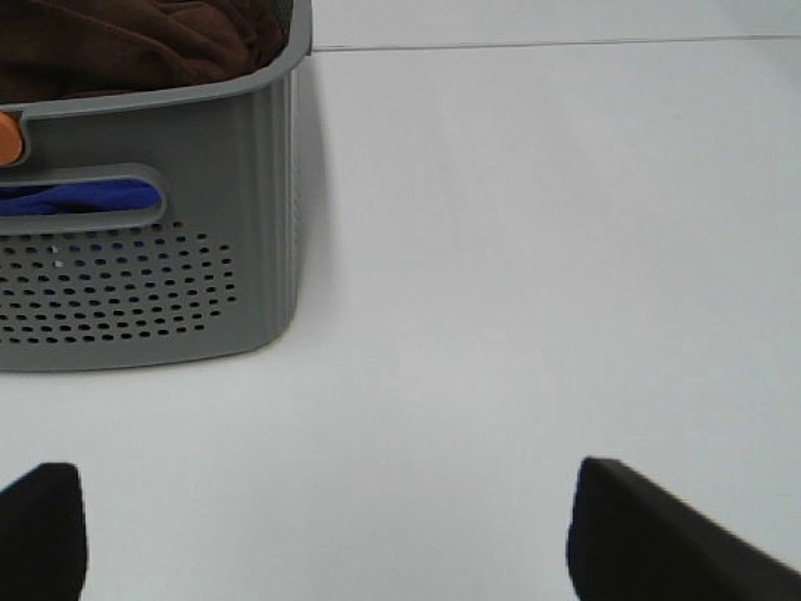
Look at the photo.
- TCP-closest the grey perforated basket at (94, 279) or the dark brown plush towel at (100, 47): The grey perforated basket
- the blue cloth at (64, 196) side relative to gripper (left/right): Left
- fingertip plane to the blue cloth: 24.8 cm
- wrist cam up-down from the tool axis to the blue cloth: Up: 0.4 cm
